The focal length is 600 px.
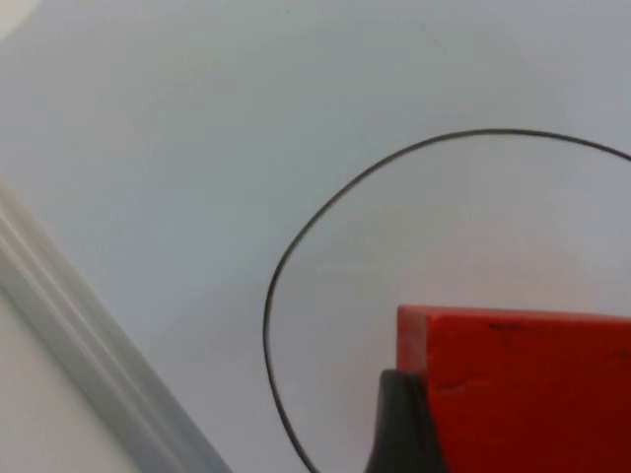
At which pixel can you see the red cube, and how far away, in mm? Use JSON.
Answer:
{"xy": [523, 389], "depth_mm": 107}

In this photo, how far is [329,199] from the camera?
15.8 cm

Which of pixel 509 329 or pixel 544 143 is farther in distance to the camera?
pixel 544 143

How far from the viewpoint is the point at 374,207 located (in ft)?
0.517

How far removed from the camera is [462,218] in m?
0.157

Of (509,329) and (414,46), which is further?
(414,46)

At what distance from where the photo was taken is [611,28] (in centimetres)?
16.1

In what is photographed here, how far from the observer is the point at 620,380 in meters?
0.107

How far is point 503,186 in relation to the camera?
0.157 meters

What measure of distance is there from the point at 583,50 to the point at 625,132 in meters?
0.024

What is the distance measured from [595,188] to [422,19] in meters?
0.064

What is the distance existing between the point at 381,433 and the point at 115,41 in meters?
0.127

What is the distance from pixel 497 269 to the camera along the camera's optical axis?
0.156 meters

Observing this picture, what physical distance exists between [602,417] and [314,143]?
94mm

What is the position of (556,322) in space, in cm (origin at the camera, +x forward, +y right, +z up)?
(10.9, 4.3, -1.2)

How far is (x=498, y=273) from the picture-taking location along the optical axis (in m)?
0.155

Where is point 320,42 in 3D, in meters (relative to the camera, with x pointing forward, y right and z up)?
(0.162, 0.002, 0.057)
